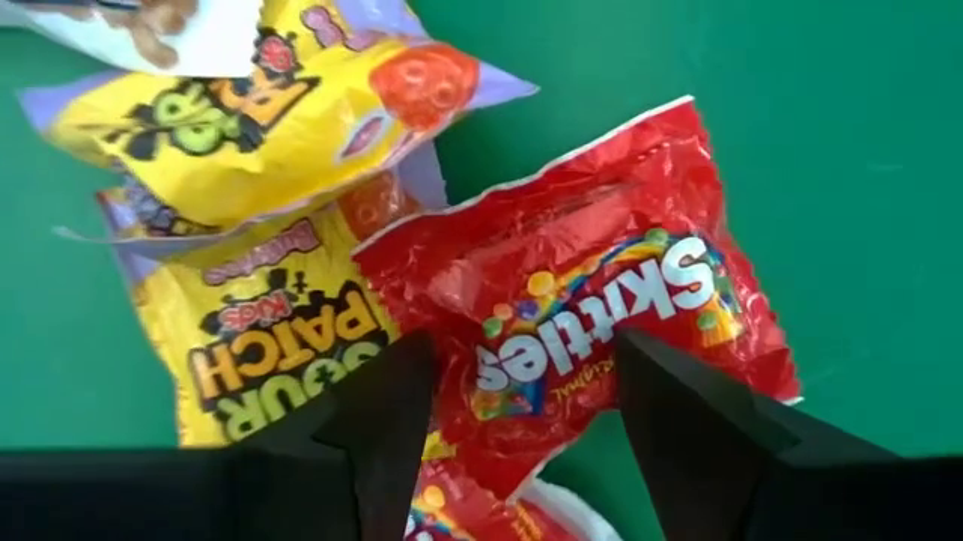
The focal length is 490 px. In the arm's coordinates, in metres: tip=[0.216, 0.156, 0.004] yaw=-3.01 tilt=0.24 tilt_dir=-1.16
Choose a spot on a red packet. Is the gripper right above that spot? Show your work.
Red packet: pixel (590, 248)
Going straight down, the gripper lands at: (528, 351)
Gap right in the picture ≈ 0.012 m
Gap up in the picture ≈ 0.024 m
Picture right, in the arm's axes = (cos(yaw), sin(yaw)) = (cos(-3.01), sin(-3.01)) = (-0.991, -0.131)
Picture up, in the arm's axes = (-sin(yaw), cos(yaw)) = (0.131, -0.991)
Move = gap right × picture right + gap up × picture up = 0.012 × (-0.991, -0.131) + 0.024 × (0.131, -0.991) = (-0.009, -0.025) m
Goal = tip + move = (0.216, 0.156) + (-0.009, -0.025) = (0.207, 0.131) m
Length of the move = √((-0.009)² + (-0.025)²) = 0.027 m
Lined up (within 0.02 m)? 0.027 ≥ 0.02, so no
